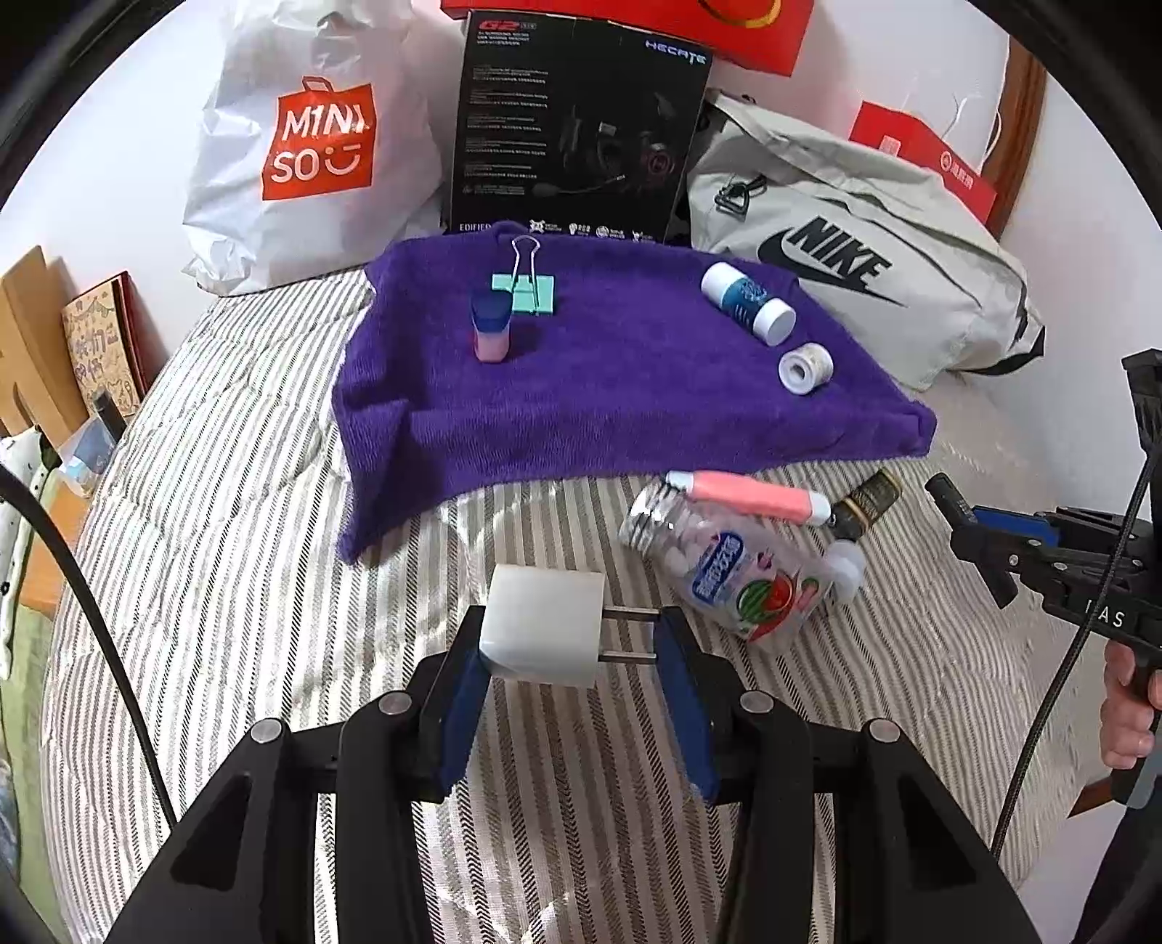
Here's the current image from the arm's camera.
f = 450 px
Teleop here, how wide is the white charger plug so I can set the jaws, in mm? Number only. 28
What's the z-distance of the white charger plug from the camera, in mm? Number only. 100
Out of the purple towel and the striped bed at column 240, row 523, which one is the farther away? purple towel
